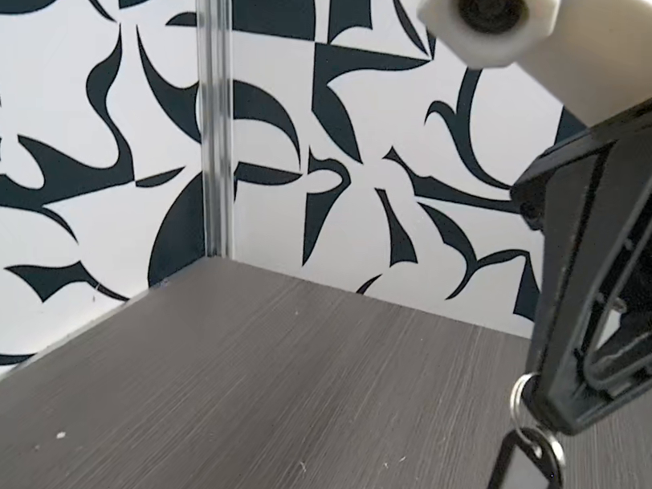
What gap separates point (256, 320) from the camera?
0.67m

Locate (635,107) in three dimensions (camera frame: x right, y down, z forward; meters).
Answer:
(0.097, -0.039, 0.170)

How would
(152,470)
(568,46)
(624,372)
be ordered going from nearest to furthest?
(624,372) → (568,46) → (152,470)

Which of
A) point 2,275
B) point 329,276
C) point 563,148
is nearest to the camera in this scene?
point 563,148

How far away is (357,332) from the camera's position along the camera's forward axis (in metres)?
0.66

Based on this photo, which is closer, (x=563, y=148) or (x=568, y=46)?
(x=568, y=46)

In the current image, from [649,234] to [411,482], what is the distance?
340mm

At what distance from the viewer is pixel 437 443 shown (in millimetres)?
483

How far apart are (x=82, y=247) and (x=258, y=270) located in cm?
24.6

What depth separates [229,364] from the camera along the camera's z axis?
579 mm

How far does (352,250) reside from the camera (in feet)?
2.69

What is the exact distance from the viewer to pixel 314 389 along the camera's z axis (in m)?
0.54

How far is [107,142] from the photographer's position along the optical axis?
0.68 meters

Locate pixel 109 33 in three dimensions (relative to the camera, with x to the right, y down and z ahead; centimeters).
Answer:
(-24.4, -21.9, 65.4)

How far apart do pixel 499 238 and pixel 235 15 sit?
463 millimetres

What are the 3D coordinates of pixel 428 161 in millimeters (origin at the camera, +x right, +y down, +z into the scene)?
(140, -99, 738)

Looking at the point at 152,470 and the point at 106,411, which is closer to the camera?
the point at 152,470

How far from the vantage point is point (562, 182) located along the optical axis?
0.17 m

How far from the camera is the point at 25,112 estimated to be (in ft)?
1.87

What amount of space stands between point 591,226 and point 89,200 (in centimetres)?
62.1

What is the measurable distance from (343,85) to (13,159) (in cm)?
40.7

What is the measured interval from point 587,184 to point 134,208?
655mm
